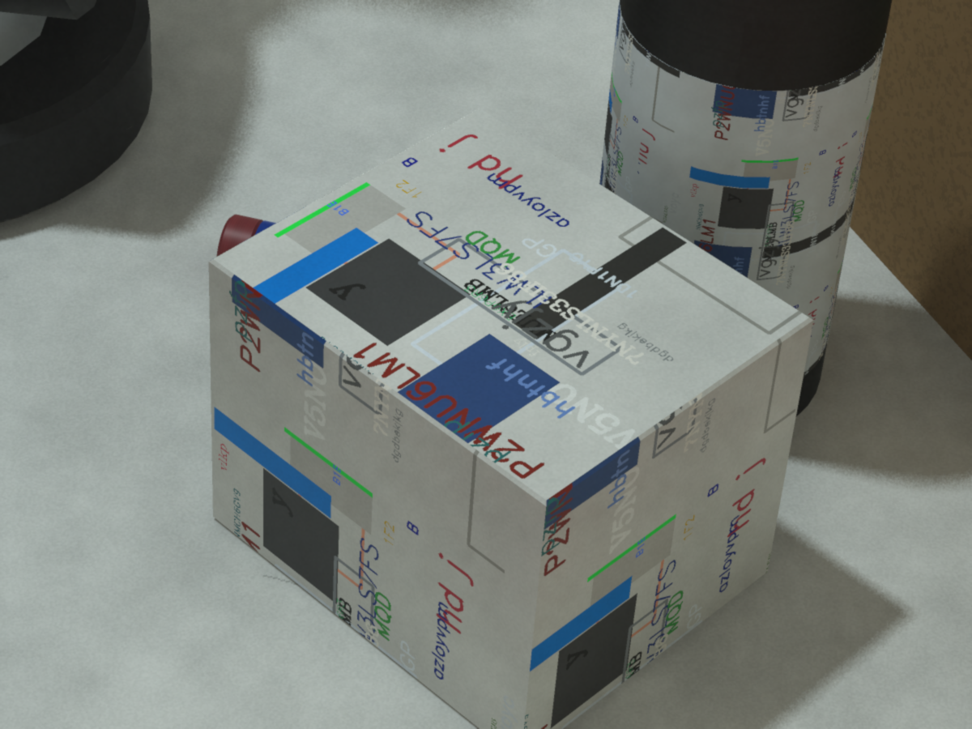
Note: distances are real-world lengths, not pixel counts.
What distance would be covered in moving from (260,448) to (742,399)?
4.79 inches

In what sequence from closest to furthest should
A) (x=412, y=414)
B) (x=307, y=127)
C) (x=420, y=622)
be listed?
(x=412, y=414) → (x=420, y=622) → (x=307, y=127)

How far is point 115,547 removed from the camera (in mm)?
691

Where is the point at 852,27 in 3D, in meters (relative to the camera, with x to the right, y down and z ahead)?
(0.089, -0.082, 0.650)

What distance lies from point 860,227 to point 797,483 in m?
0.110

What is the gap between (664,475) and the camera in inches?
24.48

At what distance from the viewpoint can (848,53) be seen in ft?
2.148

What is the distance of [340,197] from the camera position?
661mm

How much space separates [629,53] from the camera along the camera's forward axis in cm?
67.2

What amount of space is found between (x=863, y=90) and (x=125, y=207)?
0.236 m

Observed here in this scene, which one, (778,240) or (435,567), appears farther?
(778,240)

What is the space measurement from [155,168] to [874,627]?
0.266 m

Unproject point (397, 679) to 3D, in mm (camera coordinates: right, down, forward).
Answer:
(-22, 78, 663)

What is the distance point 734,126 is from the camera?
0.662 m

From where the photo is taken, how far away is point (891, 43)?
2.485 ft

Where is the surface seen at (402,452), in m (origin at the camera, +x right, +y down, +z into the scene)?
(-0.019, 0.020, 0.619)

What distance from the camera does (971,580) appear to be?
699 millimetres

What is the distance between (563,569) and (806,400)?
0.512ft

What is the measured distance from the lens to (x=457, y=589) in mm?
629

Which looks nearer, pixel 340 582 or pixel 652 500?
pixel 652 500

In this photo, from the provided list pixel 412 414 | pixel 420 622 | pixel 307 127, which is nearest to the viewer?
pixel 412 414

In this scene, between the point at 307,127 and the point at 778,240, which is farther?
the point at 307,127

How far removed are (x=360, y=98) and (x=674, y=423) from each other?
0.856ft
